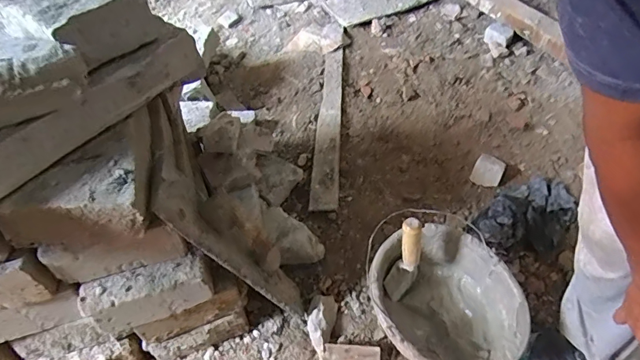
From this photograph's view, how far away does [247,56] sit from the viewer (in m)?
1.679

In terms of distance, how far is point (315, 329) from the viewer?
3.003 ft

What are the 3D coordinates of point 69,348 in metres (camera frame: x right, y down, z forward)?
(-0.489, 0.330, 0.828)

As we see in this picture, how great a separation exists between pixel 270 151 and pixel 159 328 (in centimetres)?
55.6

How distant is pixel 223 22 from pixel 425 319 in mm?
1510

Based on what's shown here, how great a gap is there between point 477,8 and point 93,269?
1.711 meters

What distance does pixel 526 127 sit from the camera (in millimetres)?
1315

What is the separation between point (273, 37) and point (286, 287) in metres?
1.185

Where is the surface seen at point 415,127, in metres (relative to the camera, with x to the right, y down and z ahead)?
(0.302, -0.166, 1.347)

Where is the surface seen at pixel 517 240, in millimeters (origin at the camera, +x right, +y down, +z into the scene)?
(470, 145, 1010)

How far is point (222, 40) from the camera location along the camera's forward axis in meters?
1.755

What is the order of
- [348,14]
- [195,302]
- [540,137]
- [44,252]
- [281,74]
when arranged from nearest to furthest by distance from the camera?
[44,252]
[195,302]
[540,137]
[281,74]
[348,14]

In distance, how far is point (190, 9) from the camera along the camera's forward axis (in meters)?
1.957

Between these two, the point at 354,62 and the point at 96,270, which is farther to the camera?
the point at 354,62

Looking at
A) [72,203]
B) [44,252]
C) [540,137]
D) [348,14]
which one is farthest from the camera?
[348,14]

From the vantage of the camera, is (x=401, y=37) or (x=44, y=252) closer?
(x=44, y=252)

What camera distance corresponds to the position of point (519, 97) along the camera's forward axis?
1.416 m

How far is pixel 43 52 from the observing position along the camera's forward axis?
20.42 inches

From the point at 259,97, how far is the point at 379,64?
0.467 meters

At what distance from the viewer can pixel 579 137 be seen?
4.134ft

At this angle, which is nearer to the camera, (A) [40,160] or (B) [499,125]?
(A) [40,160]

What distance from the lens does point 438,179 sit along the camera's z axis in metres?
1.208

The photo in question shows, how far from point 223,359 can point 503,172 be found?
86.2 cm
